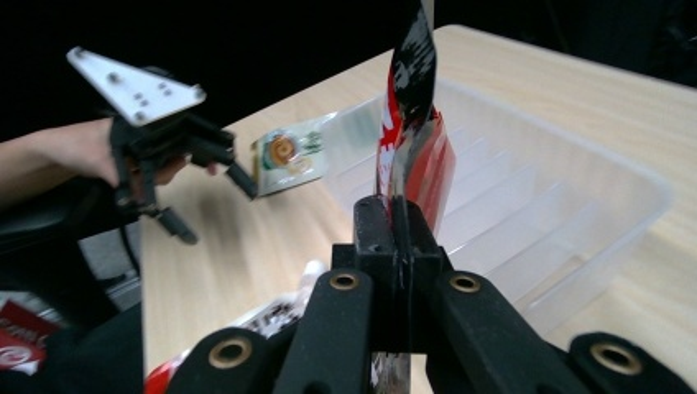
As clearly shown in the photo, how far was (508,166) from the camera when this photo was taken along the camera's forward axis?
303 millimetres

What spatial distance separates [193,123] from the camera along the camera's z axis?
0.344 metres

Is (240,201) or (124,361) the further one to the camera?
(240,201)

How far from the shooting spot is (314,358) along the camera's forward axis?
0.167 ft

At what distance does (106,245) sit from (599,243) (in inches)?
64.80

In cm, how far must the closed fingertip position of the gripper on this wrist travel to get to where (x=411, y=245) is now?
3.6

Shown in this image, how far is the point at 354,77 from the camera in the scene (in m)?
0.599

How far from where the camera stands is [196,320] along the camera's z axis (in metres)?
0.321

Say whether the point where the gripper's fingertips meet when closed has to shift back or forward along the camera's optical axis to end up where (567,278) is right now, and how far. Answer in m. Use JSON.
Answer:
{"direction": "forward", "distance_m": 0.083}

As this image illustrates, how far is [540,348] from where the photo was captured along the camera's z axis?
52 mm

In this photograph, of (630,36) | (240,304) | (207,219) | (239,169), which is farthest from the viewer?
(630,36)

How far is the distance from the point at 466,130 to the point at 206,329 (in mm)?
294

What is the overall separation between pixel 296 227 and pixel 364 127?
4.91 inches

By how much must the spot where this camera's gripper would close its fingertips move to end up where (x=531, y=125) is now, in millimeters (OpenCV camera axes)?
(129, -60, 154)

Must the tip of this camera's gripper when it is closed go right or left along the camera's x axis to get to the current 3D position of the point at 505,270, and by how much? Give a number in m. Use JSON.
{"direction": "right", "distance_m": 0.100}

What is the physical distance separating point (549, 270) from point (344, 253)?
23.5cm

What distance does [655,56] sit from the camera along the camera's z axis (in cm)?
115.4

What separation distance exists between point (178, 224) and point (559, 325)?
31.6cm

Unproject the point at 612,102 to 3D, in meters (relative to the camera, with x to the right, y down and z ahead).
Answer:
(0.297, -0.106, 0.398)

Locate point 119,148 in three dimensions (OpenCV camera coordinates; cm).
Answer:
(-20.0, -4.2, 31.1)

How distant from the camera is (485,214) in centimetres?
31.6

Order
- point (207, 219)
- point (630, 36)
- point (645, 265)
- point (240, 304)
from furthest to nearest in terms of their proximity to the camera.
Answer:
1. point (630, 36)
2. point (207, 219)
3. point (240, 304)
4. point (645, 265)

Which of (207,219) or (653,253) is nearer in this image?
(653,253)

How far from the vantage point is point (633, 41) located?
44.76 inches

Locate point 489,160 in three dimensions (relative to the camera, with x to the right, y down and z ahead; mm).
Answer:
(124, -33, 315)

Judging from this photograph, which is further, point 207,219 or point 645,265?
point 207,219
